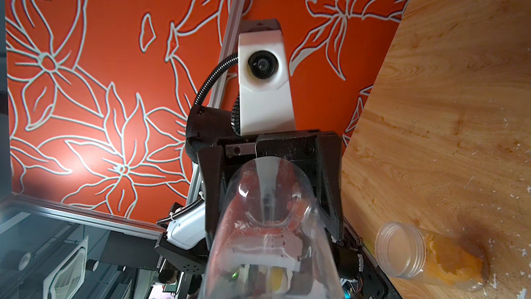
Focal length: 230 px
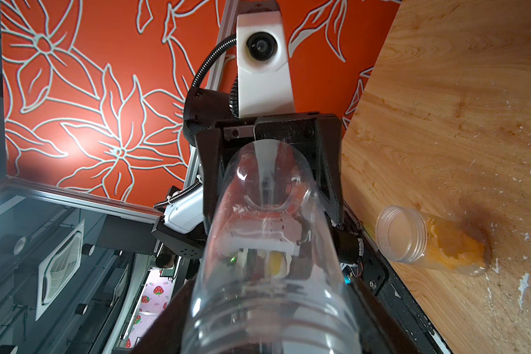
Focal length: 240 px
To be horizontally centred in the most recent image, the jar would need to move left.
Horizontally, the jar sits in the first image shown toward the right.
